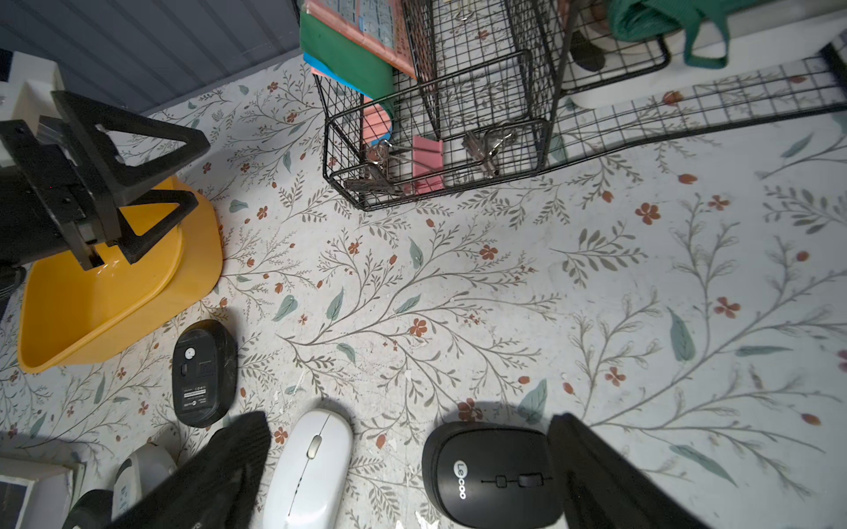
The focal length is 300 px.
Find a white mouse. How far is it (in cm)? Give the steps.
Pixel: (311, 467)
Edges: (276, 464), (345, 481)
Span in pixels = sqrt((345 - 276)^2 + (481 - 464)^2) = 71 px
True span ≈ 6.1 cm
Depth = focal length * true span / span in pixels = 300 * 6.1 / 71 = 25.8 cm
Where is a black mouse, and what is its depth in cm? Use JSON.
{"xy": [492, 471], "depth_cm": 20.3}
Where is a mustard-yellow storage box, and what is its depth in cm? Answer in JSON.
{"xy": [114, 298], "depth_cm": 41.4}
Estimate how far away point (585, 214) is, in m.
0.258
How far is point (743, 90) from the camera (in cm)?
24.4
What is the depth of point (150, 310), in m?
0.317
